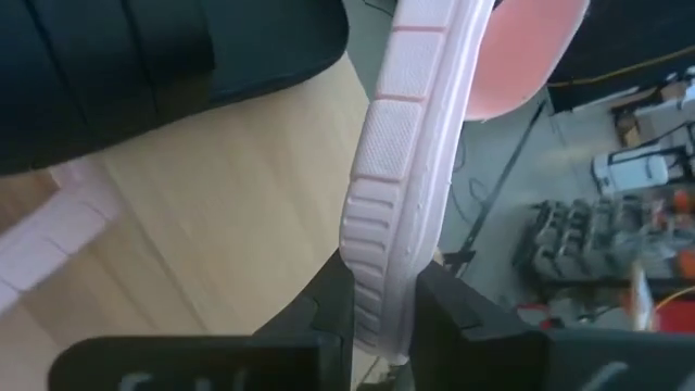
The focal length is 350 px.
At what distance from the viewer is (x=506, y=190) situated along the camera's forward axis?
290.8 cm

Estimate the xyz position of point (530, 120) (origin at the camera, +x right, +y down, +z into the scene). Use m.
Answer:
(1.918, -0.801, 3.630)

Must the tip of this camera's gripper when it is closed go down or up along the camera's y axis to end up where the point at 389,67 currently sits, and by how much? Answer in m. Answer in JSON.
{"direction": "up", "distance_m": 0.053}

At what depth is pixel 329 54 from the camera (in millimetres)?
238

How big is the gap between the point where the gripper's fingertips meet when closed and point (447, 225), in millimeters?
2180

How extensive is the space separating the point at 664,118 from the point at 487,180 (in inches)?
112.58

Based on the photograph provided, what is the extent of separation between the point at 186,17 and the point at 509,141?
3397mm

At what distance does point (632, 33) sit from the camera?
3203mm

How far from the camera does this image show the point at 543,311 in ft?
8.024

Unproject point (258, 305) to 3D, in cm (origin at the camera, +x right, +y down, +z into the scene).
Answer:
(-8.4, 10.5, 34.3)

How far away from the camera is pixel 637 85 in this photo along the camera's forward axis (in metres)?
3.415

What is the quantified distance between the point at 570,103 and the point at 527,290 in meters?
2.283

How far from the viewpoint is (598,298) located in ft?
8.611

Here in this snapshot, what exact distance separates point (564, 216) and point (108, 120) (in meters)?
3.464

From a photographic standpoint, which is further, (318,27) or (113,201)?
(318,27)

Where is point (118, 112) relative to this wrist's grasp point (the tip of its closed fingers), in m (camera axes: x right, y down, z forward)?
(-0.103, -0.053, 0.035)

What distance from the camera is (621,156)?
4.240 m

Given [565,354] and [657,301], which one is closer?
[565,354]

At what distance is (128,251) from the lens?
0.201 meters

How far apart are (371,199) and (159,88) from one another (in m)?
0.110

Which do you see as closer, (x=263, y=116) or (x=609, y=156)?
(x=263, y=116)

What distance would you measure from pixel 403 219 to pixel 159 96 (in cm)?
12.1

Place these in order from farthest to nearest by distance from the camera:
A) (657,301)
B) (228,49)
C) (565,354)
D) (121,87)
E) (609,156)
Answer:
(609,156)
(657,301)
(228,49)
(121,87)
(565,354)

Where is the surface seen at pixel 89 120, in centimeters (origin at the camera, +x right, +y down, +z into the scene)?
(-10.2, -3.1, 14.0)

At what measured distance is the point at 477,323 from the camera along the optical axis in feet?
0.203

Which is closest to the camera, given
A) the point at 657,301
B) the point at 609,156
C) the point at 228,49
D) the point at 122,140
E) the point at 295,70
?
the point at 122,140

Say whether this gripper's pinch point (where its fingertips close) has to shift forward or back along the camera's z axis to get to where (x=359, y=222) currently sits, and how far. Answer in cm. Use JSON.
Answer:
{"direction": "back", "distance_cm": 2.2}
